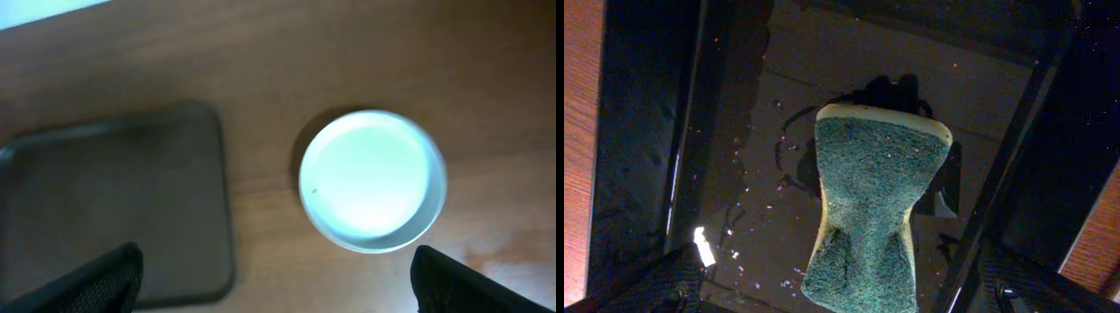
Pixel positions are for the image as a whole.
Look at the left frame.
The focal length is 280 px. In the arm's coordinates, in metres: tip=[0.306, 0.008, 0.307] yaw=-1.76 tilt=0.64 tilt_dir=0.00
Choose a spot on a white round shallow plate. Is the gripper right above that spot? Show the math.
White round shallow plate: pixel (373, 178)
Spot straight below the gripper: (307, 222)
Offset right in the image ≈ 0.094 m
Offset up in the image ≈ 0.063 m
Image right, in the arm's axes = (cos(yaw), sin(yaw)) = (cos(-1.76), sin(-1.76)) = (-0.188, -0.982)
Image up, in the arm's axes = (-sin(yaw), cos(yaw)) = (0.982, -0.188)
Move = offset right × image right + offset up × image up = 0.094 × (-0.188, -0.982) + 0.063 × (0.982, -0.188) = (0.044, -0.104) m
New position = tip + move = (0.306, 0.008) + (0.044, -0.104) = (0.350, -0.096) m
Distance to move = √(0.044² + (-0.104)²) = 0.113 m
Lined up (within 0.02 m)? 0.113 ≥ 0.02, so no
